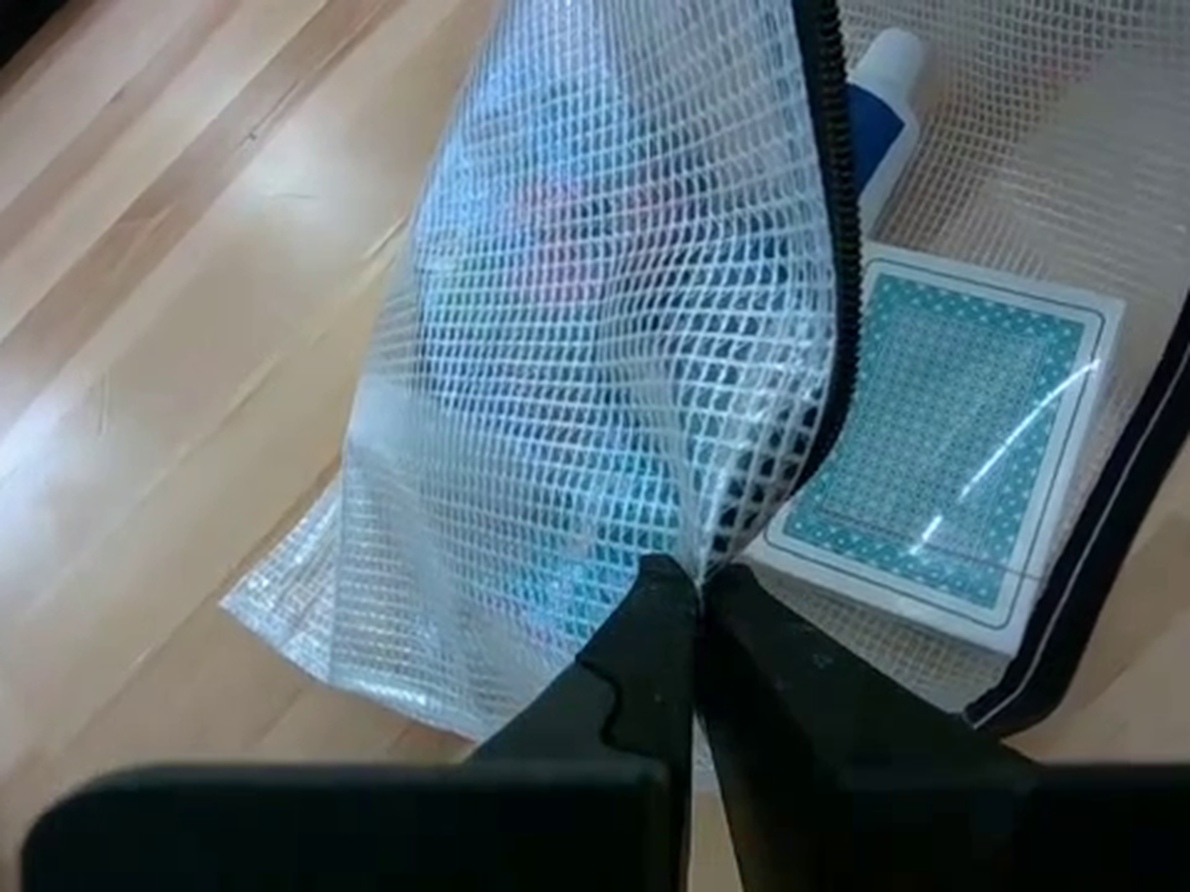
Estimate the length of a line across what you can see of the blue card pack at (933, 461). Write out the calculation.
True span ≈ 9.5 cm
Opposite edges: (881, 605), (1003, 275)
Apparent span = √((1003 - 881)² + (605 - 275)²) = 352 px
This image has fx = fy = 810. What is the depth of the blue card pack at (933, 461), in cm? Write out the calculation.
Distance = focal length × true span / apparent span = 810 × 9.5 / 352 = 21.9 cm
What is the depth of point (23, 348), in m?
0.288
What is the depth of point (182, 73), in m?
0.303
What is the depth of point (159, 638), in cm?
25.0
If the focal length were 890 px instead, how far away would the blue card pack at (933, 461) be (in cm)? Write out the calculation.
Distance = focal length × true span / apparent span = 890 × 9.5 / 352 = 24.0 cm
